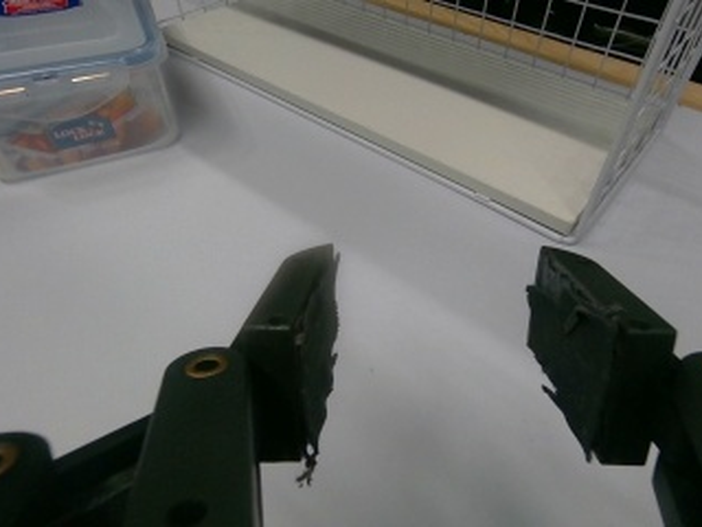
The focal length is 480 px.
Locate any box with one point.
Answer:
(44, 84)
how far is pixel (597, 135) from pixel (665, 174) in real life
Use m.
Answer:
0.052
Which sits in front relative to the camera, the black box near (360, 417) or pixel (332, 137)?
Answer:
no black box in this image
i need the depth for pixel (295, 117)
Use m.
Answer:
0.359
